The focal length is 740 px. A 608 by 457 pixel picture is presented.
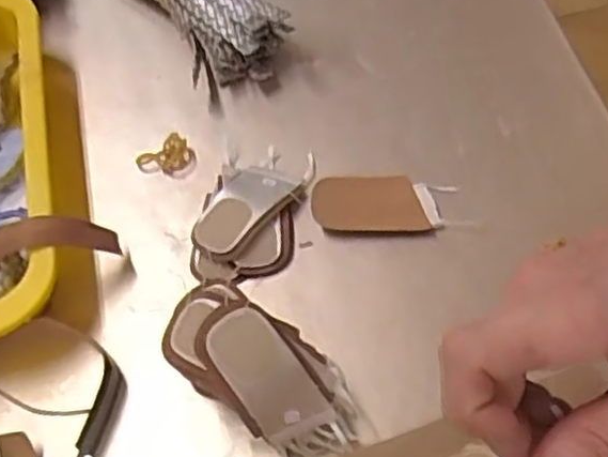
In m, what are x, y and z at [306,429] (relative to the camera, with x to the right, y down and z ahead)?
(0.002, 0.097, 0.355)

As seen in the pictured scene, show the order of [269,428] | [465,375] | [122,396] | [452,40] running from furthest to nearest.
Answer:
[452,40], [122,396], [269,428], [465,375]

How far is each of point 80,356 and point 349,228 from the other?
0.165 meters

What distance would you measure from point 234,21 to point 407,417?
0.274 metres

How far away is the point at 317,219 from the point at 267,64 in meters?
0.137

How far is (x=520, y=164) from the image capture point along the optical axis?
17.55 inches

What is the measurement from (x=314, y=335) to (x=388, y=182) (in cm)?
10.5

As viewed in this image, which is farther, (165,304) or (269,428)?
(165,304)

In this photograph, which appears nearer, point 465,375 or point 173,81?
point 465,375

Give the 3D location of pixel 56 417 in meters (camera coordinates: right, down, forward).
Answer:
(-0.127, 0.099, 0.398)

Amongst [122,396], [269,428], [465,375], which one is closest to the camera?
[465,375]

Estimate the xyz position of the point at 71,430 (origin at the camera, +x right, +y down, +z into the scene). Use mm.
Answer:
(-118, 104, 392)

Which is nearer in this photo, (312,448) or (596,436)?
(596,436)

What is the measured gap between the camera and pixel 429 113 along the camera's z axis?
478mm

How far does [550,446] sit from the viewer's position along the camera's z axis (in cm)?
23.7

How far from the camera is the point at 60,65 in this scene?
0.542m

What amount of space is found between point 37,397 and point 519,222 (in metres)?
0.283

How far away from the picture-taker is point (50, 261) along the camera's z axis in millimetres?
405

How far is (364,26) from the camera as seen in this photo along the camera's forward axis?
0.517 metres

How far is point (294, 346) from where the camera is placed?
13.90 inches

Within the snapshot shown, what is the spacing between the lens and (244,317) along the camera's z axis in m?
0.341

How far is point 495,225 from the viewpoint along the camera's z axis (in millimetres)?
427
